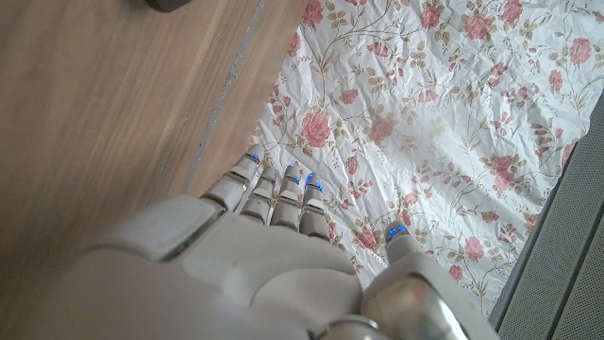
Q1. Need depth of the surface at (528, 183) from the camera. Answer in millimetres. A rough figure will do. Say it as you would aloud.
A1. five hundred eighty-nine millimetres

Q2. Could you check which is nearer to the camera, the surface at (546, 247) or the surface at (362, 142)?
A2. the surface at (362, 142)

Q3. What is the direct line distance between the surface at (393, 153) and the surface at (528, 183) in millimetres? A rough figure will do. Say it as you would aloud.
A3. three hundred ninety-two millimetres

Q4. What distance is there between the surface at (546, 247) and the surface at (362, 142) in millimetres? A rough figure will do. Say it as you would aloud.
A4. one thousand three hundred sixty-three millimetres

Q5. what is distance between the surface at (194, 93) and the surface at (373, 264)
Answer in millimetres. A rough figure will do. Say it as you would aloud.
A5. five hundred sixty-two millimetres

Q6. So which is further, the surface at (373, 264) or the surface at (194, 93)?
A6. the surface at (373, 264)

